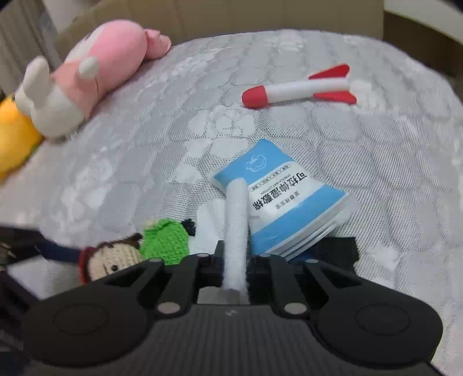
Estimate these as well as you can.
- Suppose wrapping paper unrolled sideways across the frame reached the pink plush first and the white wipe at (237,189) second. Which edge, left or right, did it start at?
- left
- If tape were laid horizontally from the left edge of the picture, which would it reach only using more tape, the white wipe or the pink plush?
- the white wipe
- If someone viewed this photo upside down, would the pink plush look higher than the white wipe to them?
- no
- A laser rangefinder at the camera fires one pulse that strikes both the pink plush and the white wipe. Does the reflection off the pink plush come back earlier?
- no
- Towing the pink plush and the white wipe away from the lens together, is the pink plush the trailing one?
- no
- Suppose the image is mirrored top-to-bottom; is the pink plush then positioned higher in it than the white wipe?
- no
